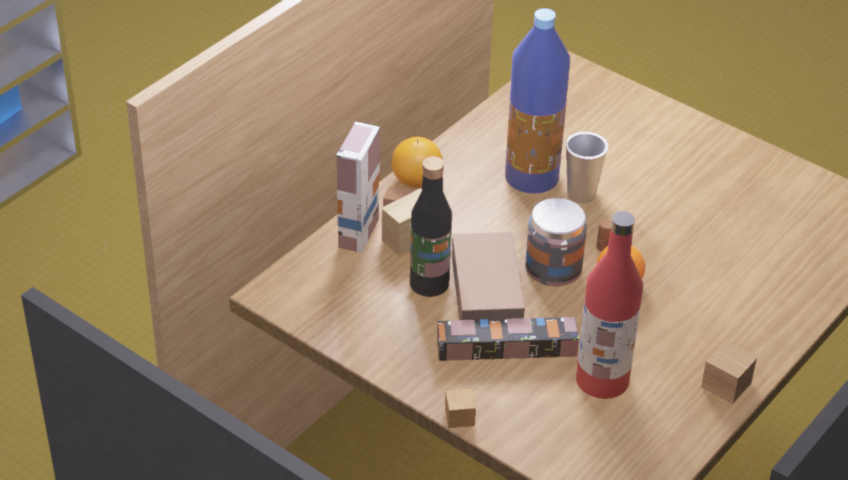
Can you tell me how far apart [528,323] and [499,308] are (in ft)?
0.15

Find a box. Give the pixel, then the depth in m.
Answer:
(358,187), 2.529 m

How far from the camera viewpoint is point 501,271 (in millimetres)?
2517

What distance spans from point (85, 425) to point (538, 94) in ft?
2.78

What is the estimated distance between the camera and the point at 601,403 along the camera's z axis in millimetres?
2393

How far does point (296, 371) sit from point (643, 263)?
818 millimetres

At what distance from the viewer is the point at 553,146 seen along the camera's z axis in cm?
267.5

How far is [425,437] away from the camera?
3223mm

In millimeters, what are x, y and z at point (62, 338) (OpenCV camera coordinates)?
(-453, 123, 2154)

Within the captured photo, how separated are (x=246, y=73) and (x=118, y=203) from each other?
120.3 centimetres

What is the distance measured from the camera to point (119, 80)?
4.04 m

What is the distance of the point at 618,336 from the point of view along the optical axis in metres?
2.32

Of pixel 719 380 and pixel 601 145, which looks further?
pixel 601 145

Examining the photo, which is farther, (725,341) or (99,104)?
(99,104)

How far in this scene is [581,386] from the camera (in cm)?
240.8

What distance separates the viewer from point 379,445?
10.519 feet

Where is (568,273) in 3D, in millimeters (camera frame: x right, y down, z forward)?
(214, 50, 2548)

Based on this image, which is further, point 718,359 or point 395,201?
point 395,201
